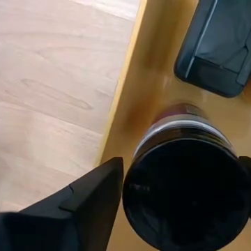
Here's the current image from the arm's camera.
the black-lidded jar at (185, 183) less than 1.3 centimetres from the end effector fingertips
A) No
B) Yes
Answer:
A) No
